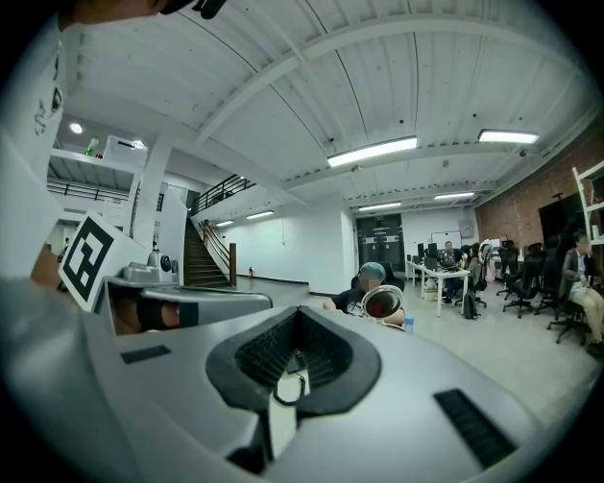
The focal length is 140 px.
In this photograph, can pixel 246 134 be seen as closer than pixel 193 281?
Yes

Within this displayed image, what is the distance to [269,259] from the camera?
5.012 m

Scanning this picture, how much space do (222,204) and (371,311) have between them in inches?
206.60

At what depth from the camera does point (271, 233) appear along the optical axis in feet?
16.486

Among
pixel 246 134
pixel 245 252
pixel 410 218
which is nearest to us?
pixel 246 134

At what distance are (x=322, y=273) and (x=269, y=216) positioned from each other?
2.737 meters

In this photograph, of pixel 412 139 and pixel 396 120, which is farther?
pixel 396 120

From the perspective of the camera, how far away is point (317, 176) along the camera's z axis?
2800 millimetres

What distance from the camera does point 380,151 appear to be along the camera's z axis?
153.3 cm

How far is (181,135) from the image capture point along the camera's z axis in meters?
1.264

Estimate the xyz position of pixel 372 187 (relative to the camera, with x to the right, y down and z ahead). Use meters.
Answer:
(1.896, -1.446, 3.546)

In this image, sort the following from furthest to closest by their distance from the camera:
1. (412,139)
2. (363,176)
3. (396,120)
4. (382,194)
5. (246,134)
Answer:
(382,194) > (363,176) > (246,134) > (396,120) > (412,139)

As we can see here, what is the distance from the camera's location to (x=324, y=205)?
4.115m

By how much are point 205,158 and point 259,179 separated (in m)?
1.050

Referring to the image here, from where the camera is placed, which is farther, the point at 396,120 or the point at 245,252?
the point at 245,252

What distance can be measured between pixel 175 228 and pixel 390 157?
16.278 ft

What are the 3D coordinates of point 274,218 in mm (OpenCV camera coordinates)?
(-984, -813, 5012)

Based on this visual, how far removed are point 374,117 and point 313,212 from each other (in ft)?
9.918

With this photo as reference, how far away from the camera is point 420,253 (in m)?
3.246

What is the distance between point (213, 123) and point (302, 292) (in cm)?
395.7

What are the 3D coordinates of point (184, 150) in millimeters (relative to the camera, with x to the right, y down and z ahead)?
(-1617, -1248, 1457)

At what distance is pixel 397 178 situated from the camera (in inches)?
114.94

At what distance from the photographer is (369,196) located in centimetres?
409.5
